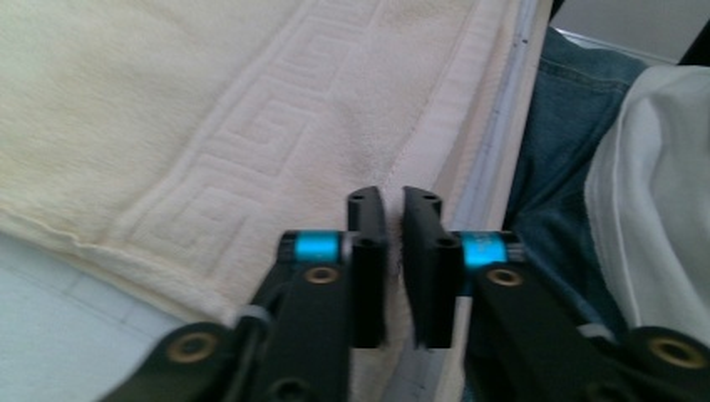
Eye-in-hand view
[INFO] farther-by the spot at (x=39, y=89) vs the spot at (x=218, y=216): 0.03 m.
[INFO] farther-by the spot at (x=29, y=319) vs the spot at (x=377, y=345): 0.03 m.
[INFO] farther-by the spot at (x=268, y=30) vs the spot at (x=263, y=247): 0.06 m.
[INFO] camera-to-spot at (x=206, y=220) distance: 0.13 m.
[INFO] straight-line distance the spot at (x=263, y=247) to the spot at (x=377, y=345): 0.06 m.
